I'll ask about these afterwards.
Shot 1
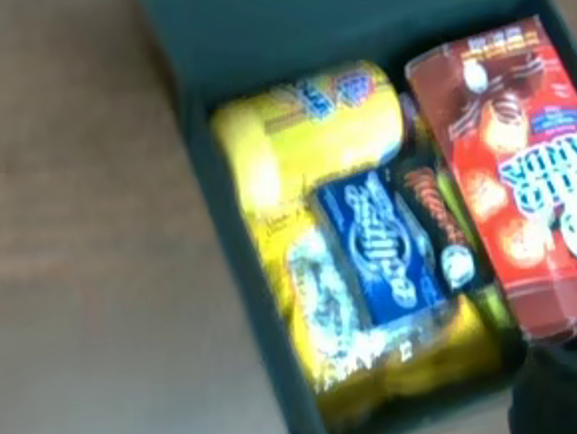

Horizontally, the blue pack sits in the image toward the right.
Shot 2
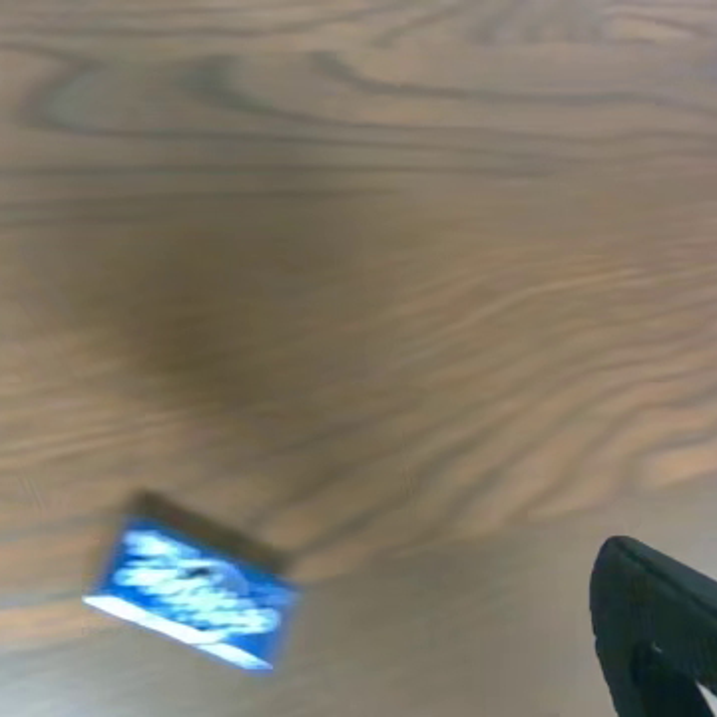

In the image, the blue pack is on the left.
